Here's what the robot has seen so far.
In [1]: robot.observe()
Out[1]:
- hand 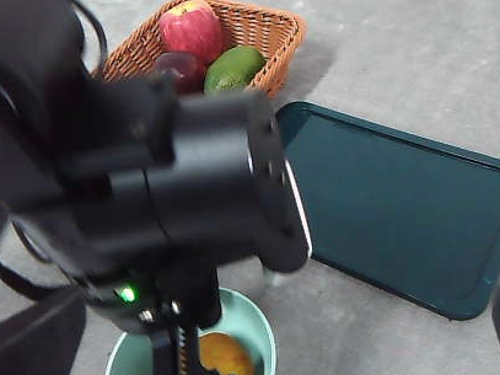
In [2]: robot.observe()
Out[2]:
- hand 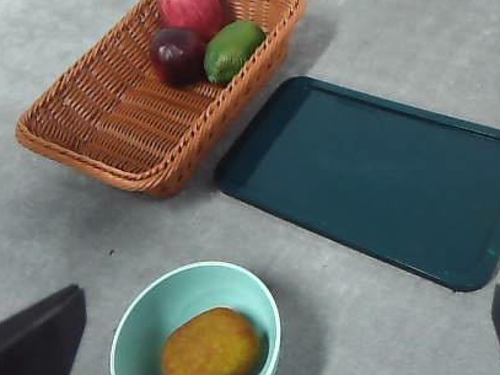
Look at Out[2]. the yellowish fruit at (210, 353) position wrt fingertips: left by 2.2 in, down by 7.5 in, forward by 8.4 in
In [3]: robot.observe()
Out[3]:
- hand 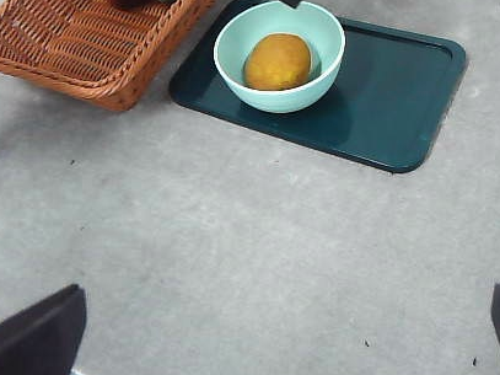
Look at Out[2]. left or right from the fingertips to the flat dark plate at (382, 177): right
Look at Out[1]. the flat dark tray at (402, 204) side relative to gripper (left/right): right
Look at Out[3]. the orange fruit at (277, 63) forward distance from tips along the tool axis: 15.7 in
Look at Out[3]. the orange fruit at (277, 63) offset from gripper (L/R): left by 0.4 in
